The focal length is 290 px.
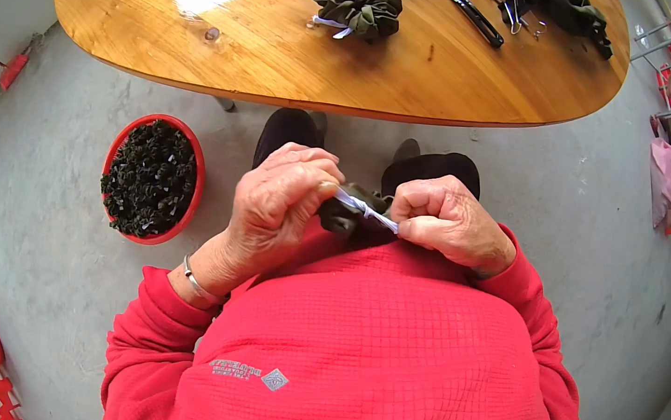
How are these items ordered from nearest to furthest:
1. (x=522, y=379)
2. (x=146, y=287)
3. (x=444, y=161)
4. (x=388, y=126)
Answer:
(x=522, y=379)
(x=146, y=287)
(x=444, y=161)
(x=388, y=126)

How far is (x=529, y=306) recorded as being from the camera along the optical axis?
227 millimetres

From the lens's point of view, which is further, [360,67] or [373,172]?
[373,172]

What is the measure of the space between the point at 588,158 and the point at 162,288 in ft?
5.42

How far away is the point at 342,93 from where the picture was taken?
9.49 inches

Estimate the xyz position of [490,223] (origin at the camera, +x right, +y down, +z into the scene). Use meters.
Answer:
(0.124, 0.011, 0.206)

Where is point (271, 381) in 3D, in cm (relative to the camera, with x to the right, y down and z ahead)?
(-3.7, 10.1, 14.4)

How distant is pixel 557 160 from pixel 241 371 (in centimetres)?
139.4

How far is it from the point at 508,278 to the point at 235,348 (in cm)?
22.7

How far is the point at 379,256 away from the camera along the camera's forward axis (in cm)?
23.9

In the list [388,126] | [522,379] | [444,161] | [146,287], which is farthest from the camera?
[388,126]

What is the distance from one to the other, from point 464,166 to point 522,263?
378mm

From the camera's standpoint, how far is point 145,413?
0.374 feet

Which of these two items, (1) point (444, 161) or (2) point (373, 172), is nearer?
(1) point (444, 161)

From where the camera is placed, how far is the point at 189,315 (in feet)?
0.76

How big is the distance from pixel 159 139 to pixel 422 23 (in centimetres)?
85.4

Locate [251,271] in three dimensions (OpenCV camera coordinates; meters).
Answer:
(-0.067, 0.050, 0.221)

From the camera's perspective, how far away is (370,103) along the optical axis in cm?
24.3

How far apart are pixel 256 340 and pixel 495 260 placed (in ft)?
0.64

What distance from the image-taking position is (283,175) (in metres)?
0.20

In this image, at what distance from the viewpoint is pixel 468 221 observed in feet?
0.66

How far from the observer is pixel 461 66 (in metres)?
0.25
